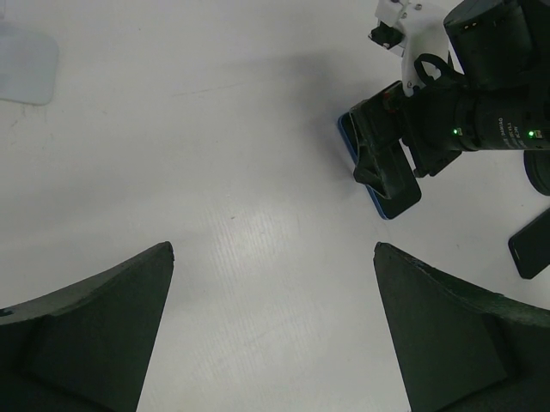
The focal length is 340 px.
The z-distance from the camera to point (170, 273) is 147 mm.
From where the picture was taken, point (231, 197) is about 362 mm away.
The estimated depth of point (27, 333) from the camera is 63 mm.
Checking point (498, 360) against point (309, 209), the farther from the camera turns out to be point (309, 209).
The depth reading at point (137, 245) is 326 mm.
